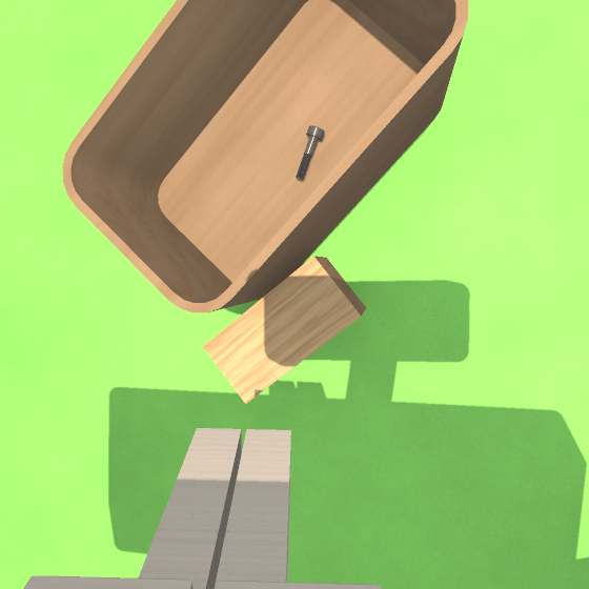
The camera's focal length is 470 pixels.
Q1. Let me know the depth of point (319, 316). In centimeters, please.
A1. 14 centimeters

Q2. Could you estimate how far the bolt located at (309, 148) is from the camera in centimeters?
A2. 16 centimeters

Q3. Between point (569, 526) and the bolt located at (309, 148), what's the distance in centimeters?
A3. 15 centimeters

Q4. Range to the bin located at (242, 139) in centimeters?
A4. 17 centimeters

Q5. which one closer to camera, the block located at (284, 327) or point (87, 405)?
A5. The block located at (284, 327)

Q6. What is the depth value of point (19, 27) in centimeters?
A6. 19 centimeters

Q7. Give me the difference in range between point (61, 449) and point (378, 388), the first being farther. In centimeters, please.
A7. 3 centimeters

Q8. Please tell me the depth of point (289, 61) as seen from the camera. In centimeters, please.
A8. 16 centimeters

